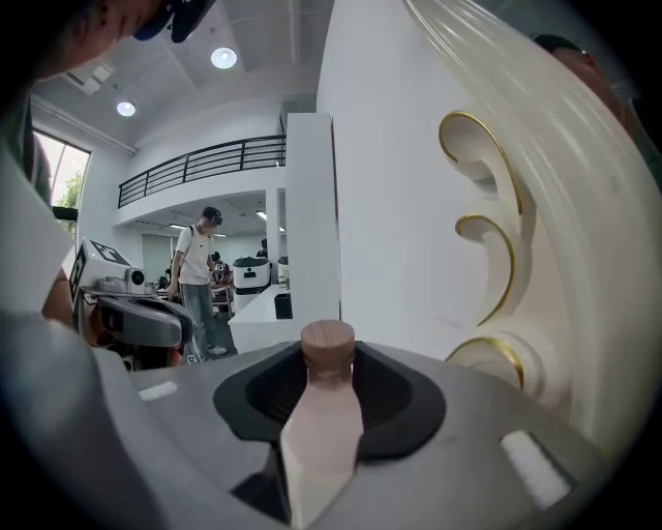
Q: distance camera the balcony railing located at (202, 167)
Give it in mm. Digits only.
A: 2502
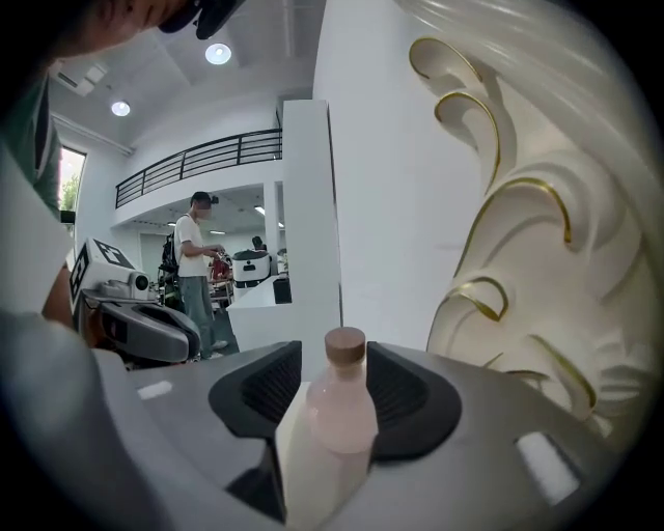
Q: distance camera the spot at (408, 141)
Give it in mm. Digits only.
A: 140
